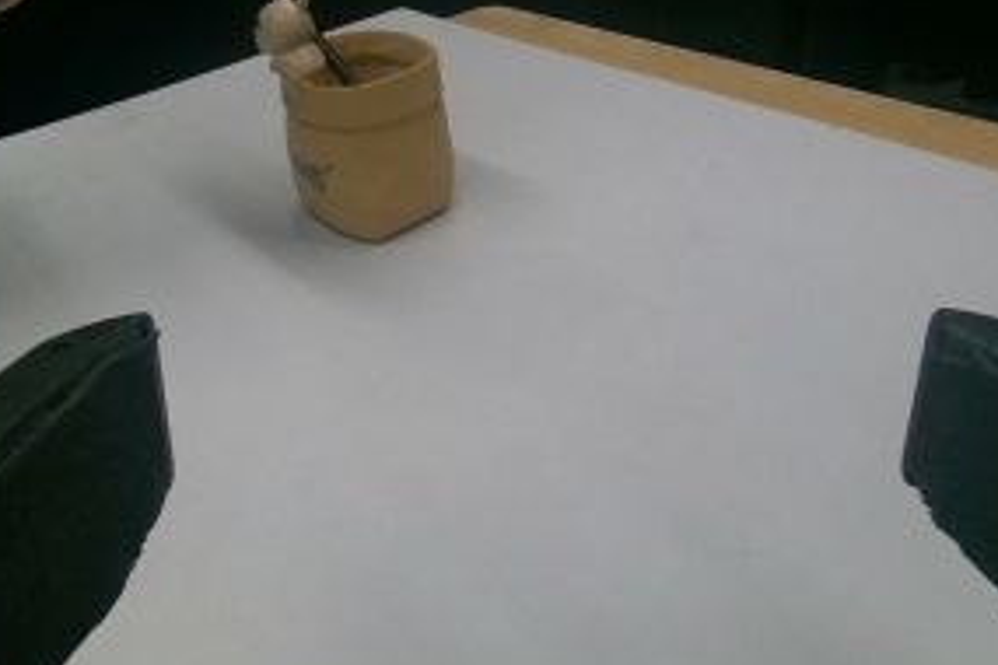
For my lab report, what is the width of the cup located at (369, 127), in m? 0.074 metres
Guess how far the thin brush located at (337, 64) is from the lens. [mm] 356 millimetres
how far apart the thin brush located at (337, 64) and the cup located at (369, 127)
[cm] 4.9 centimetres
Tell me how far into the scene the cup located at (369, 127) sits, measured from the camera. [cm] 32.8 centimetres
